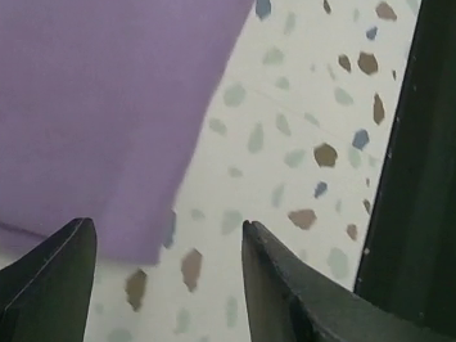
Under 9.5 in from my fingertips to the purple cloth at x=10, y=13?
Yes.
